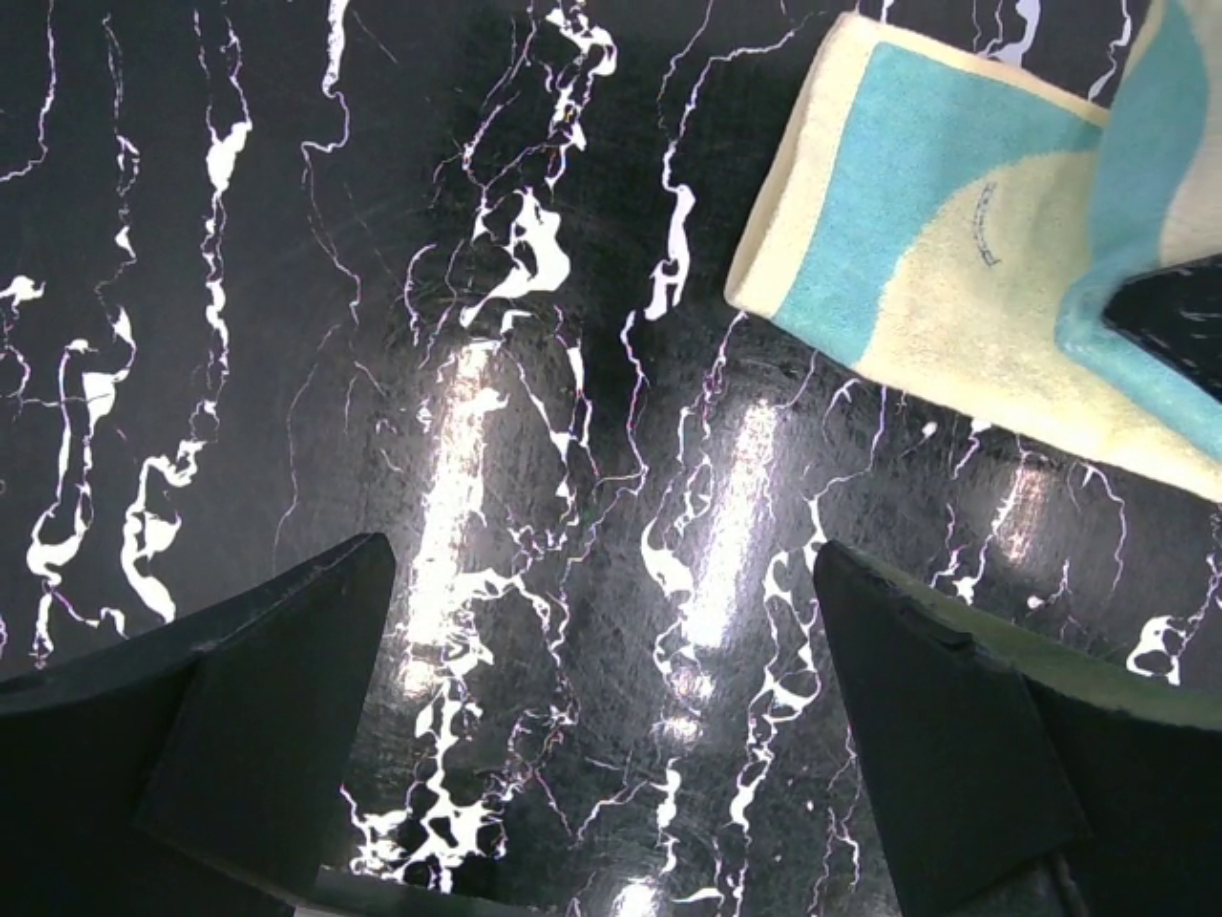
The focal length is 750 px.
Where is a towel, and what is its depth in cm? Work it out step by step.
Position in the image: (913, 243)
Edge pixels: (965, 411), (1081, 100)
Span in pixels = sqrt((1081 - 965)^2 + (411 - 100)^2) = 332 px
Real span ≈ 12.2 cm
Distance = focal length * real span / span in pixels = 750 * 12.2 / 332 = 27.6 cm
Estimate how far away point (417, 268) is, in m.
0.293
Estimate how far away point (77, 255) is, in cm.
29.2
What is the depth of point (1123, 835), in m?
0.063
